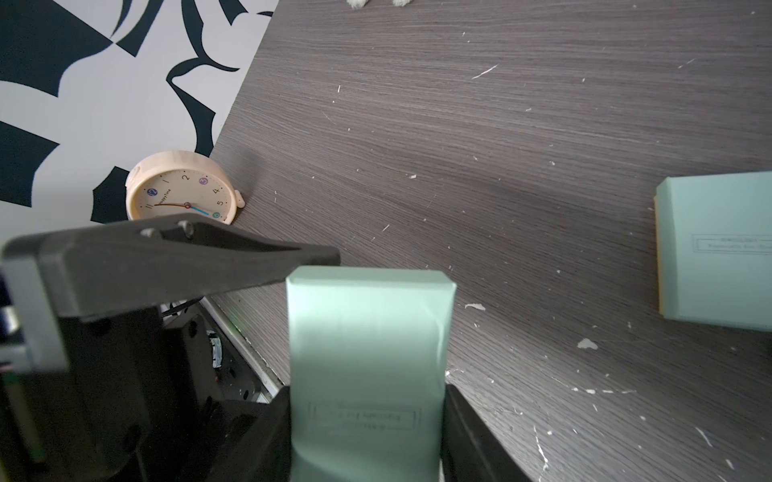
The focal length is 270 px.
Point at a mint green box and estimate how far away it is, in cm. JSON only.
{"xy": [368, 317], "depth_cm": 8.0}
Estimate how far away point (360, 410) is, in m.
0.082
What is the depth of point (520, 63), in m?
0.254
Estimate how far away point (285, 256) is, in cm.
9.7
